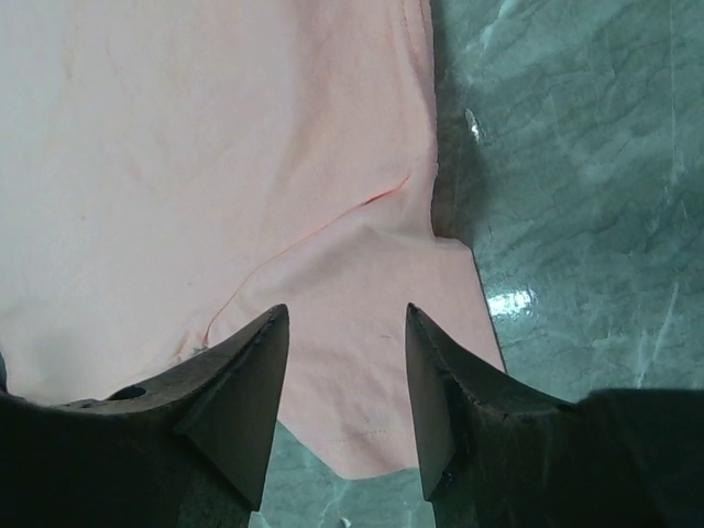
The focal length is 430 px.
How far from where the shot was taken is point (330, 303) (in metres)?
0.24

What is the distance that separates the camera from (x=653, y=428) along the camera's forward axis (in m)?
0.03

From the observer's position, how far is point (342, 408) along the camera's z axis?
9.85 inches

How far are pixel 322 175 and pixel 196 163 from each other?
0.10 m

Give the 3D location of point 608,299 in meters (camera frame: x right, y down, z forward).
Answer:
(0.099, 0.015, 0.171)

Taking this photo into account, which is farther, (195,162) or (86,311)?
(86,311)

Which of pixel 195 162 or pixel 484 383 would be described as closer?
pixel 484 383

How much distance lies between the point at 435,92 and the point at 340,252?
0.08 m

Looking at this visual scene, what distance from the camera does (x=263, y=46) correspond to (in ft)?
0.73

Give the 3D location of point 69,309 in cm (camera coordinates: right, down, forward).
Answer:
(-28.0, 4.6, 41.1)

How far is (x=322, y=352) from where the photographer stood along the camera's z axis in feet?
0.83

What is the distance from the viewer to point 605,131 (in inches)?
6.17

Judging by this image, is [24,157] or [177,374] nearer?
[177,374]

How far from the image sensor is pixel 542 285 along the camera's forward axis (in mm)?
183

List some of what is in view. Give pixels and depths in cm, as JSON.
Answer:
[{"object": "green marbled table", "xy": [573, 166], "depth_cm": 16.5}]

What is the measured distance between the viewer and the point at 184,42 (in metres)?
0.25

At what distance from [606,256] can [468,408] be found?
13.2cm

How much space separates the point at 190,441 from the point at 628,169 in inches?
6.49
